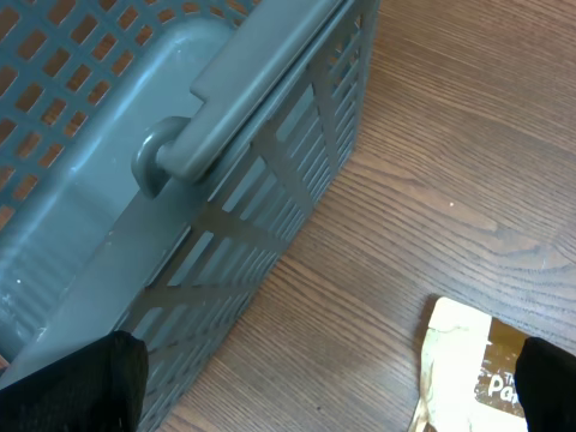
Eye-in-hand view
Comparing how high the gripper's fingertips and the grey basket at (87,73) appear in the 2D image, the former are lower.
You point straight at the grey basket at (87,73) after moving 22 cm left and 3 cm up.
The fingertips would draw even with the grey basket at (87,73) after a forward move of 30 cm.
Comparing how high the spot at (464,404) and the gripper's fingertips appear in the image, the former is lower.
